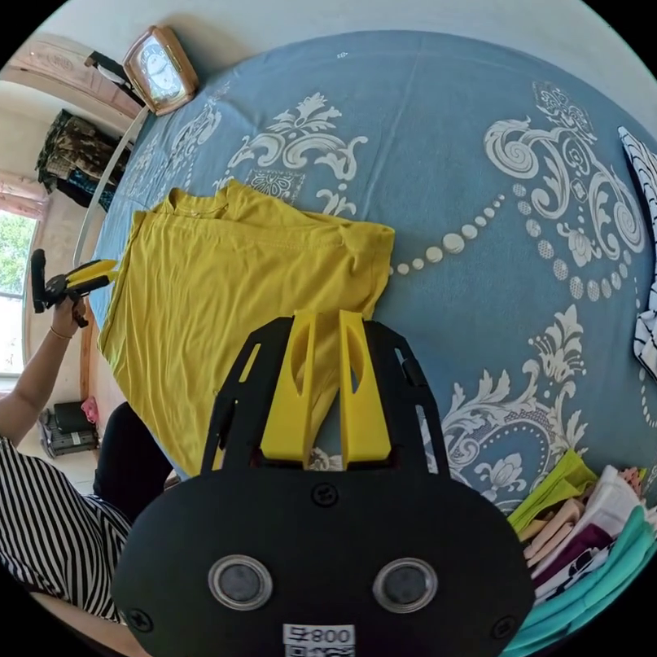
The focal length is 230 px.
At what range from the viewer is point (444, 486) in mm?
47

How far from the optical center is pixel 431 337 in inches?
8.05

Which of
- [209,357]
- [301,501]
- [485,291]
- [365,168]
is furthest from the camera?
[209,357]

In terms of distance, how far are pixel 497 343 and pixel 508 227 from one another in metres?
0.12

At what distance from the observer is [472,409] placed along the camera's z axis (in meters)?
0.18

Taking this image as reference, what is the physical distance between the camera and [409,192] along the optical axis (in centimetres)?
21.7

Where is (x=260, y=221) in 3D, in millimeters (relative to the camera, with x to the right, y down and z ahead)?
(-94, -147, 285)

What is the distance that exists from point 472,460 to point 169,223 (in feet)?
2.06

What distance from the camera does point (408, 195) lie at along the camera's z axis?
21.7cm

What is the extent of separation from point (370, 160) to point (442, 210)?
112 millimetres

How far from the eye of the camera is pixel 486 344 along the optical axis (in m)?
0.18

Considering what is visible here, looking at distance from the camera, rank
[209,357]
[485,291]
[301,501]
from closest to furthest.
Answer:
[301,501], [485,291], [209,357]

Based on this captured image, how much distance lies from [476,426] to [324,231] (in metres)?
0.25

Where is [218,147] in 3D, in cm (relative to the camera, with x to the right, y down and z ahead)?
(-23.2, -37.9, 35.6)

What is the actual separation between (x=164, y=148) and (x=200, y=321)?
0.69 m

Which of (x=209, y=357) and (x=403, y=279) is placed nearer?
(x=403, y=279)

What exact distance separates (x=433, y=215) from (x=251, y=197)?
244 mm

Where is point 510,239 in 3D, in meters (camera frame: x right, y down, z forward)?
(0.182, -0.086, 0.175)

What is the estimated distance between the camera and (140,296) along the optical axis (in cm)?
40.4

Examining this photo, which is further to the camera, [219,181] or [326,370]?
[219,181]

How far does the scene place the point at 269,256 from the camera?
26.3 centimetres

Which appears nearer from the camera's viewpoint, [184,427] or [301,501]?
[301,501]

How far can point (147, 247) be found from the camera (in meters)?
0.41
